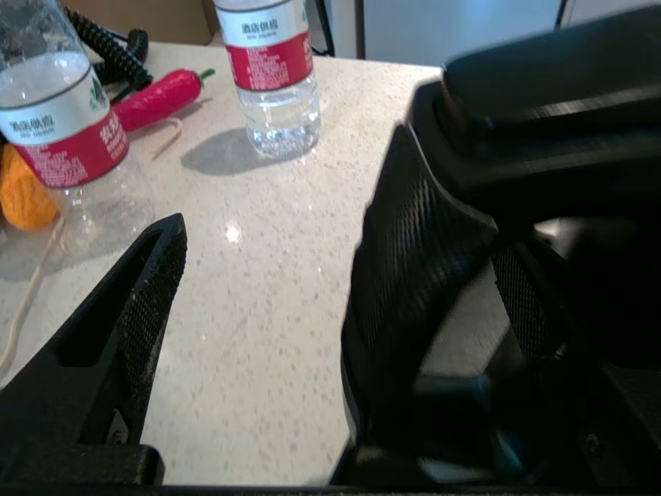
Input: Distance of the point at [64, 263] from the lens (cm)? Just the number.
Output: 30.7
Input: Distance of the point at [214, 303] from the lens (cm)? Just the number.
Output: 27.9
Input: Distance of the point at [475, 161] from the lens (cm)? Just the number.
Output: 8.5
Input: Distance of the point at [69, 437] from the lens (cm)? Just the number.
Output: 6.1
